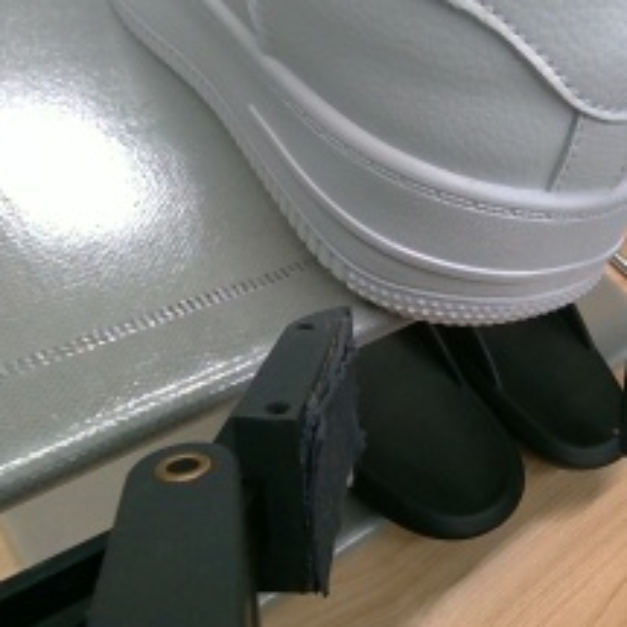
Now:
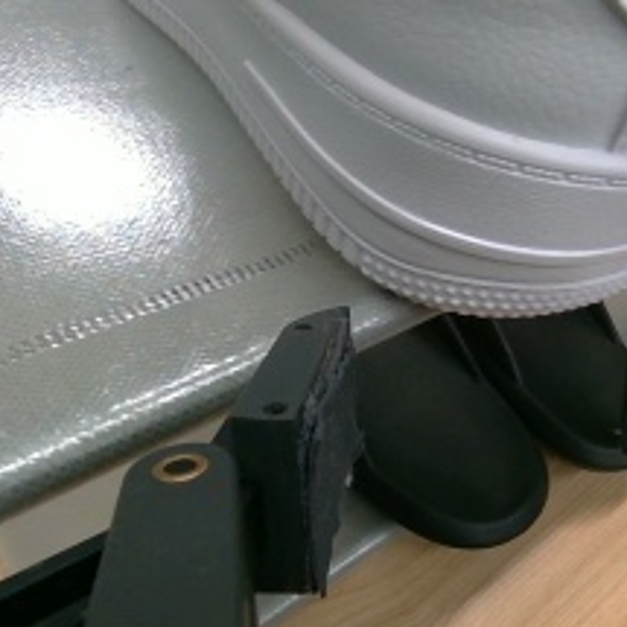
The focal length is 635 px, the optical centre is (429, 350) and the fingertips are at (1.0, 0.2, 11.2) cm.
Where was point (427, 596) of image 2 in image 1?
[409, 586]
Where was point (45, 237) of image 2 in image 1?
[79, 255]
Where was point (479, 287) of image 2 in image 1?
[445, 300]
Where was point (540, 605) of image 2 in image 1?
[516, 597]
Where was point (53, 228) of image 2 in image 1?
[86, 247]
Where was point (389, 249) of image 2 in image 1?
[370, 268]
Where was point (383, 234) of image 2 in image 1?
[365, 256]
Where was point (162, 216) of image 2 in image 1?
[177, 237]
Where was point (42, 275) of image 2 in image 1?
[78, 287]
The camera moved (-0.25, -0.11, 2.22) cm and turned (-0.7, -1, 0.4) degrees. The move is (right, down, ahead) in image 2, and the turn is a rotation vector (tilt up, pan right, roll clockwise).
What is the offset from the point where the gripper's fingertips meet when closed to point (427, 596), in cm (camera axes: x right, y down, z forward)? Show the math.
Match in image 1: (409, 586)
Lens distortion: small
With the camera's turn undone = (409, 586) rotated by (0.7, 1, -0.4) degrees = (422, 577)
Shift in y = 577 - 596 = -19 px
Pixels from centre = 577 - 350 = 227 px
Depth = (focal length * move down - pixels from centre * move ahead) / shift = (635 * (-0.11) - 227 * 2.22) / (-19) = (-69.85 - 503.94) / (-19) = -573.79 / (-19) = 30.2 cm
Right of the camera = (x - centre x) * depth / focal length = (427 - 429) * 30.2 / 635 = -0.1 cm
Down from the camera = (y - centre y) * depth / focal length = (596 - 350) * 30.2 / 635 = 11.7 cm
From the fingertips = (right, down, depth) - fingertips = (-0.1, 11.7, 30.2) - (1.0, 0.2, 11.2) = (-1.1, 11.5, 19.0) cm
Is that point where the fingertips would close? no
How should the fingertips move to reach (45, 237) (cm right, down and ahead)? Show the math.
Match in image 1: (79, 255)
Lens distortion: small
With the camera's turn undone = (79, 255) rotated by (0.7, 1, -0.4) degrees = (92, 250)
Shift in x = 92 - 45 = 47 px
Pixels from centre = 92 - 429 = -337 px
Depth = (focal length * move right - pixels from centre * move ahead) / shift = (635 * (-0.25) - (-337) * 2.22) / 47 = (-158.75 - (-748.14)) / 47 = 589.39 / 47 = 12.5 cm
Right of the camera = (x - centre x) * depth / focal length = (45 - 429) * 12.5 / 635 = -7.6 cm
Down from the camera = (y - centre y) * depth / focal length = (237 - 350) * 12.5 / 635 = -2.2 cm
From the fingertips = (right, down, depth) - fingertips = (-7.6, -2.2, 12.5) - (1.0, 0.2, 11.2) = (-8.6, -2.4, 1.3) cm
Is that point where the fingertips would close? no
